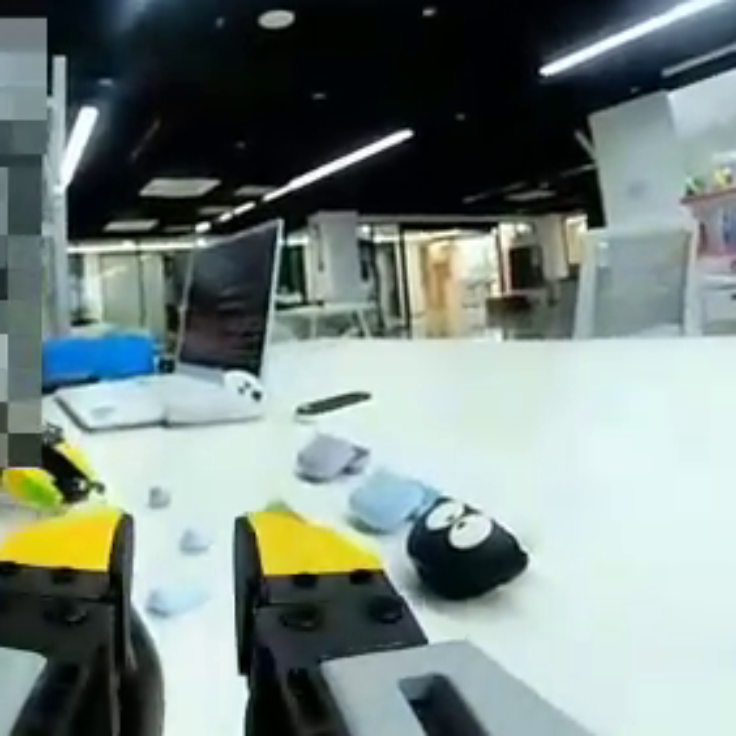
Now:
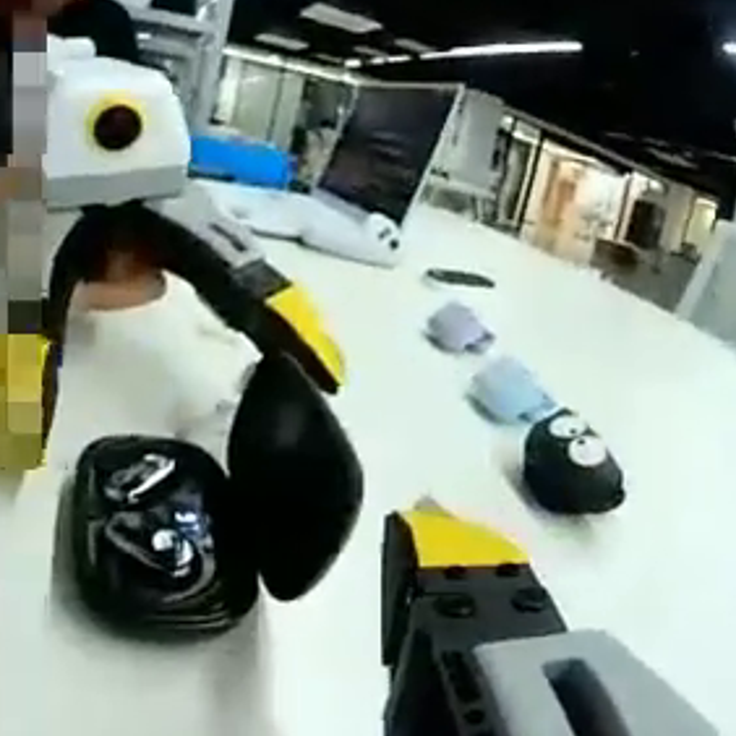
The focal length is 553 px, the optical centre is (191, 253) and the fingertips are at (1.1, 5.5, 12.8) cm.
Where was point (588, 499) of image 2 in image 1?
[487, 576]
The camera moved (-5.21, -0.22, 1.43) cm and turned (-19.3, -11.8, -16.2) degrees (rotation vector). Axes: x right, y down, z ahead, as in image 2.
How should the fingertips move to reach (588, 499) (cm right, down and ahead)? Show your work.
In image 1: (487, 576)
Lens distortion: too large to triangulate
Estimated depth ≈ 19.2 cm
Right of the camera ≈ 18.8 cm
Down from the camera ≈ 11.6 cm
From the fingertips = (right, down, depth) - fingertips = (18.8, 11.6, 19.2) - (1.1, 5.5, 12.8) = (17.7, 6.1, 6.4) cm
Between the fingers? no
